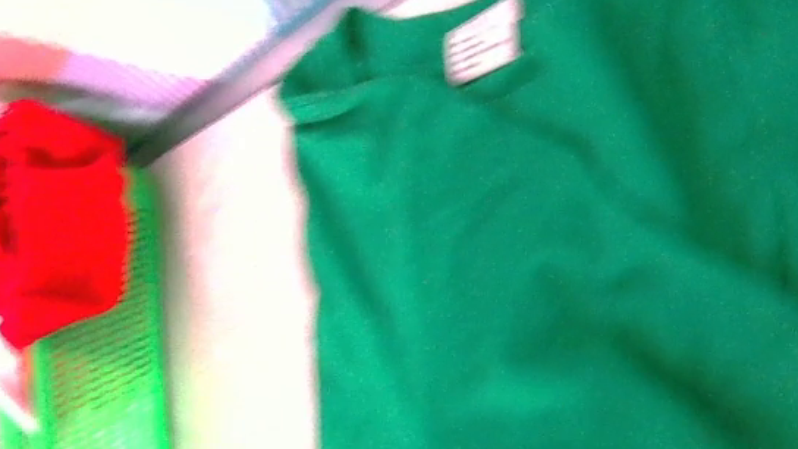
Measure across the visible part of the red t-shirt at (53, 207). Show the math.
Real span ≈ 14.9 cm
Edge pixels: (53, 110), (53, 332)
Apparent span = 332 - 110 = 222 px
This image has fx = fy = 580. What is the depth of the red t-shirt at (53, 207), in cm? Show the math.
Distance = focal length · real span / apparent span = 580 · 14.9 / 222 = 38.9 cm
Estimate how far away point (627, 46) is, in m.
0.166
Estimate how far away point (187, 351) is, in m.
0.451
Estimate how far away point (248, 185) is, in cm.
35.7
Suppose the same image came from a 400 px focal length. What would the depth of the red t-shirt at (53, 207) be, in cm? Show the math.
Distance = focal length · real span / apparent span = 400 · 14.9 / 222 = 26.8 cm
